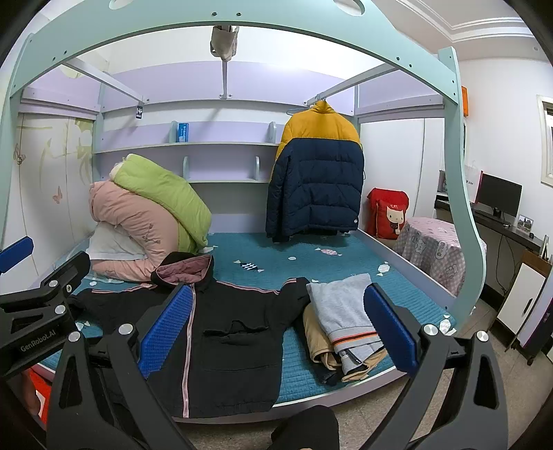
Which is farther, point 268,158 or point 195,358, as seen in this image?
point 268,158

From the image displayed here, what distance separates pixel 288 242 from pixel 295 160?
47.5 cm

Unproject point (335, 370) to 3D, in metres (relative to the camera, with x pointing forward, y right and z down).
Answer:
(0.392, 0.138, 0.320)

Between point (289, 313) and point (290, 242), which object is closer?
point (289, 313)

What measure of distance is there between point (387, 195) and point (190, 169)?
5.185 ft

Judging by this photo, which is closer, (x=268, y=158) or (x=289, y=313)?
(x=289, y=313)

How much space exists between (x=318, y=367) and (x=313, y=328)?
0.10 m

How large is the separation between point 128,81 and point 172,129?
673 mm

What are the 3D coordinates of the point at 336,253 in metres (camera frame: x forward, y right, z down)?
(1.099, 0.333, 0.131)

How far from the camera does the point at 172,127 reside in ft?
4.21

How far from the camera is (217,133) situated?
139.3 centimetres

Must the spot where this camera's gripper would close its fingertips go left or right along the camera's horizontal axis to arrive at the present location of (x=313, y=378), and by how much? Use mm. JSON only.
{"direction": "right", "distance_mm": 91}

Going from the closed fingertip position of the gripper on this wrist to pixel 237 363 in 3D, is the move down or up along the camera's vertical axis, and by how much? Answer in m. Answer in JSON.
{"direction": "down", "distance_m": 0.275}

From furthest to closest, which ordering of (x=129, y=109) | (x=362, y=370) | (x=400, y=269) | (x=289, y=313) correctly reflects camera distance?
(x=129, y=109) > (x=400, y=269) > (x=289, y=313) > (x=362, y=370)

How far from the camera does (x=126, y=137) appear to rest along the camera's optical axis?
4.200ft

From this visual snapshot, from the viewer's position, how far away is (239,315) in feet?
1.95

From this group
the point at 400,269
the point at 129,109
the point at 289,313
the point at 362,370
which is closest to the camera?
the point at 362,370

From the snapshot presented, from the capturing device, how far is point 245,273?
33.96 inches

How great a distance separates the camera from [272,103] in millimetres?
1380

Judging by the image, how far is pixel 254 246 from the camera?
115.4 cm

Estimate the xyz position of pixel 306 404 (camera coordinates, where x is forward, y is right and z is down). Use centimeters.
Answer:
(36.5, 7.4, 40.5)

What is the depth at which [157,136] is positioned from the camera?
1.33m

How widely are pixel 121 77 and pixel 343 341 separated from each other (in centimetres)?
212.6

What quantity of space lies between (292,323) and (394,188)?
1603mm

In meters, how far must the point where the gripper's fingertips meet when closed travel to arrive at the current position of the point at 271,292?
0.62

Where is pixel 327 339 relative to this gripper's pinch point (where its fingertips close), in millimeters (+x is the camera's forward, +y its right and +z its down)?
(303, 120, 216)

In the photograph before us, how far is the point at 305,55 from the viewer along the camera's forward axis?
1254 mm
